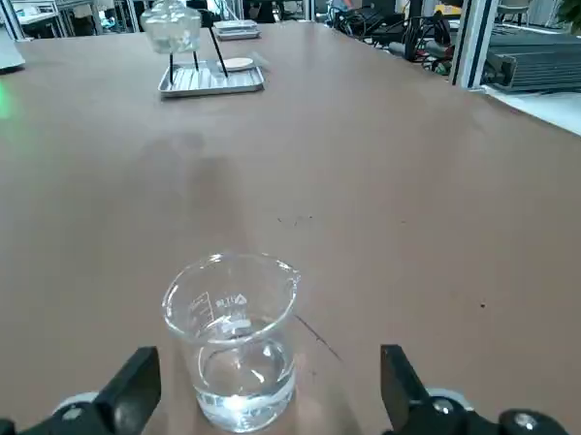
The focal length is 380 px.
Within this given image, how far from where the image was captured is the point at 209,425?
190mm

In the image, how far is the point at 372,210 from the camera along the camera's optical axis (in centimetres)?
34.9

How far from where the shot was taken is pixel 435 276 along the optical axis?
27.3cm

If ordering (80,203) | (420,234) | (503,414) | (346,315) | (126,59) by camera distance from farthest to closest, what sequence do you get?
1. (126,59)
2. (80,203)
3. (420,234)
4. (346,315)
5. (503,414)

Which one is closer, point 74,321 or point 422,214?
point 74,321

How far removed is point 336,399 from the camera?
0.650 feet

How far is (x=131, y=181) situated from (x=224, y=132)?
16.3cm

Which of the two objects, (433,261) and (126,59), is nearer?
(433,261)

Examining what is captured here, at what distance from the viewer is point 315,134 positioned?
512 mm

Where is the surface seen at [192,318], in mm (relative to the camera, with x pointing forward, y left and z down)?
(190, 49, 51)

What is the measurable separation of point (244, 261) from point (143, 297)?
113mm

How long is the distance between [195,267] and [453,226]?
23.3cm

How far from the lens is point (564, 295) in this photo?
253 mm

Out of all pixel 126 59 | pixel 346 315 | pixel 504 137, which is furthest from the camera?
pixel 126 59

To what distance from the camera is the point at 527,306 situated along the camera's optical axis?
246 mm

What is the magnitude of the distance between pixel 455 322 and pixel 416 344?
33 mm

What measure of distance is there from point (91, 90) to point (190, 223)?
1.896 feet

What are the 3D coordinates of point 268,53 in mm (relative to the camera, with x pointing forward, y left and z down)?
(1022, 61, -448)

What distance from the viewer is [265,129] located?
53.6 centimetres

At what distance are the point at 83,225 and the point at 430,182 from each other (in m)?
0.34

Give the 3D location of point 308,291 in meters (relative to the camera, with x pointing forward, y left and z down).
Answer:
(0.265, -0.013, 0.052)

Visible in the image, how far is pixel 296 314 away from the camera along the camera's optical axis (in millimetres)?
248

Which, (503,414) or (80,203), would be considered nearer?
(503,414)
